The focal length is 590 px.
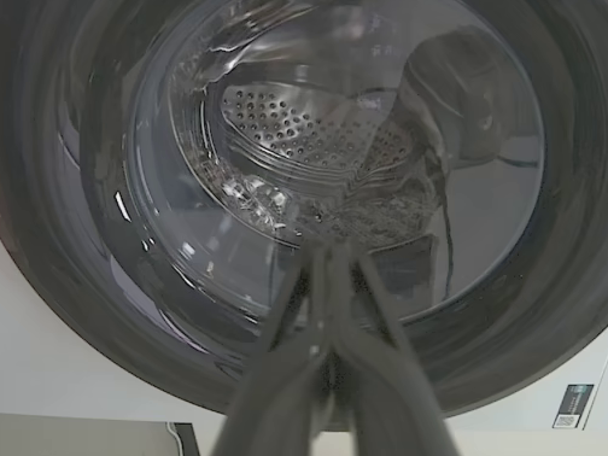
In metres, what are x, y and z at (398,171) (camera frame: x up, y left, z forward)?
(0.048, -0.082, 0.502)

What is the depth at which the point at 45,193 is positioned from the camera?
473 millimetres

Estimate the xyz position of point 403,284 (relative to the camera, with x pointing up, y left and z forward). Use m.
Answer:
(-0.050, -0.091, 0.535)

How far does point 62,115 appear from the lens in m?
0.443

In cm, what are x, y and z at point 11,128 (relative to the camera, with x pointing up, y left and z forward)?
(7.3, 21.2, 44.2)

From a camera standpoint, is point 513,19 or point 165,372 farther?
point 165,372

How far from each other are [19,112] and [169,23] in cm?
12.6

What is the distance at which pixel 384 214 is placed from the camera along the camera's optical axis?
0.523 metres

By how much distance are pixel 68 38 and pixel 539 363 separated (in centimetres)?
45.0

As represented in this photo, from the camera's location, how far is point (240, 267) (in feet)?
1.840

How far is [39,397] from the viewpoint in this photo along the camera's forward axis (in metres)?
0.687

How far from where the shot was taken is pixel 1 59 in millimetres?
415

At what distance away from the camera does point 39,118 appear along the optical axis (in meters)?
0.440

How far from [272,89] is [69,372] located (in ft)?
1.284

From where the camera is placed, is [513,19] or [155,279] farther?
[155,279]

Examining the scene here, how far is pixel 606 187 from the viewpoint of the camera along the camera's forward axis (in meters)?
0.431

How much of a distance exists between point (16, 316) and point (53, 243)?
0.165 meters

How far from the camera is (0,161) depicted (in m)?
0.455

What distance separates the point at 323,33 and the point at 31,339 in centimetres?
43.7

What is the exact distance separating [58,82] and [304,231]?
0.235 metres
